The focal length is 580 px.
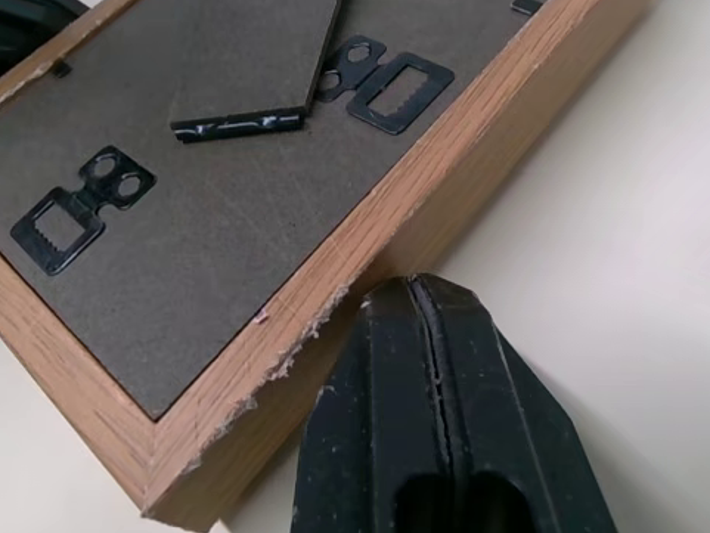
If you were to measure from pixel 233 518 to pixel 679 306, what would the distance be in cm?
8.8

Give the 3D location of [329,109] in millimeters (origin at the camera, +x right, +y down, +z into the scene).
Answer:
(-5, -30, 111)

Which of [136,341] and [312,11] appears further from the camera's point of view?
[312,11]

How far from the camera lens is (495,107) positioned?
0.100 meters

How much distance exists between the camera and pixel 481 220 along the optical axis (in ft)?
0.401

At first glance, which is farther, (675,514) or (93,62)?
(93,62)

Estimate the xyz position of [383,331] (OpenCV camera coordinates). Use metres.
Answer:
(0.004, 0.008, 0.075)

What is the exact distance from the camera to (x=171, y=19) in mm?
138

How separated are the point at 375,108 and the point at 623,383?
6.6 centimetres

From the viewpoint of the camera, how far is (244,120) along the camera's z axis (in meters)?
0.112

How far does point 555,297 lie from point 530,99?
0.037 meters

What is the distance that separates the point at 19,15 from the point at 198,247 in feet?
0.332

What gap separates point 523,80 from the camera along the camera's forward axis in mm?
101

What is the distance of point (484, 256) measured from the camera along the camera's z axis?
11.8 centimetres

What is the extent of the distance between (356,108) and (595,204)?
5.2cm

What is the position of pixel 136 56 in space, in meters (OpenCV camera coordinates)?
(-0.052, -0.050, 0.135)

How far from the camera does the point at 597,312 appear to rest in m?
0.107

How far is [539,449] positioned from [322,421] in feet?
0.075

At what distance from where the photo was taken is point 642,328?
0.104m

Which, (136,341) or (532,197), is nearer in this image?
(136,341)

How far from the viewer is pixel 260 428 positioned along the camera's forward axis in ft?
0.291
